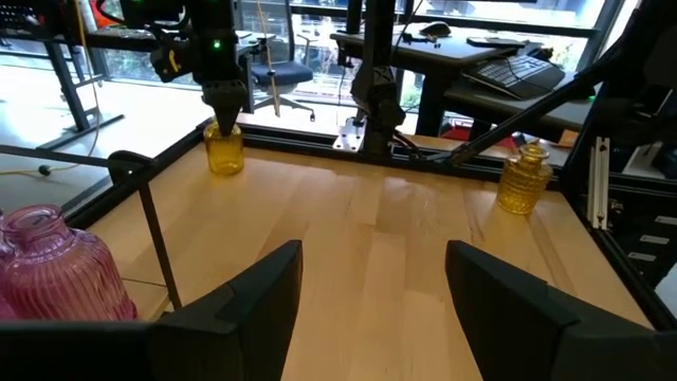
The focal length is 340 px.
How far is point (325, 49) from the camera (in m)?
3.126
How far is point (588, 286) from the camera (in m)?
0.431
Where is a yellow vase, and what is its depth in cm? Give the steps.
Location: (527, 170)
Edge pixels: (507, 209), (539, 147)
Span in pixels = sqrt((539 - 507)^2 + (209 - 147)^2) = 70 px
Actual span ≈ 10.9 cm
Distance = focal length * actual span / span in pixels = 340 * 10.9 / 70 = 52.9 cm
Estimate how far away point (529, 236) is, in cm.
50.9
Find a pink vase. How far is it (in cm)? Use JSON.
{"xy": [61, 282], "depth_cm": 22.9}
